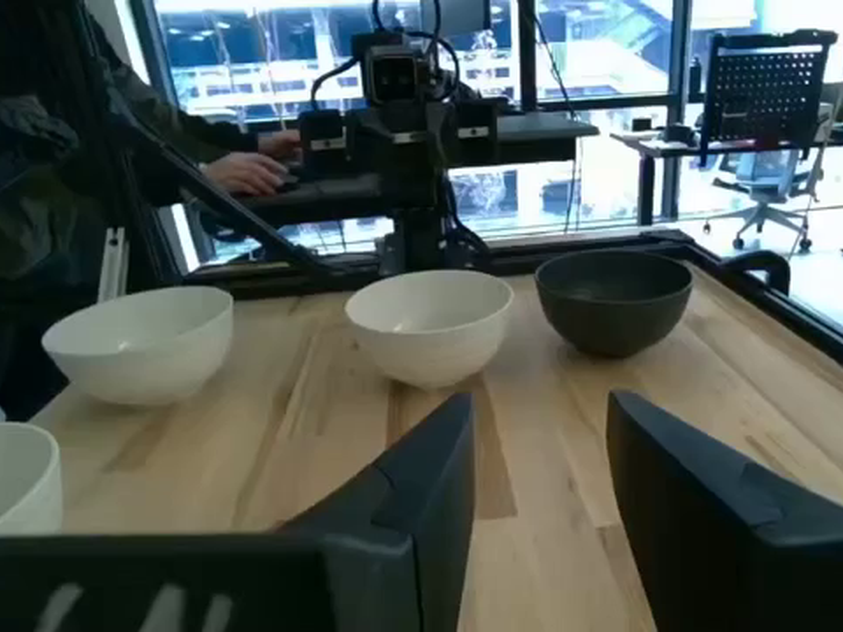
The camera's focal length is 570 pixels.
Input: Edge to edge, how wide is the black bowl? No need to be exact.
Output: approximately 13 centimetres
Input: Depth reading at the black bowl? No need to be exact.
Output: approximately 50 centimetres
